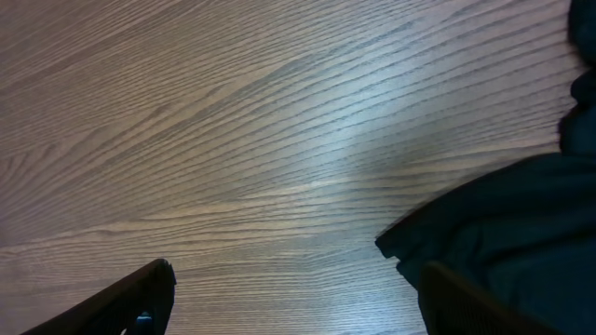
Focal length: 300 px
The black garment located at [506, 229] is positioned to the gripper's right.
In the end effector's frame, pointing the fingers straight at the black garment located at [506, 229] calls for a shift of 17.2 centimeters right and 7.8 centimeters down.
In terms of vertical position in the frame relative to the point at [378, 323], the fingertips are further up.
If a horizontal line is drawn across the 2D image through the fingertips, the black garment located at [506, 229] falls above it.
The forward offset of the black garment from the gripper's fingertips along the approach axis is 13.2 centimeters.
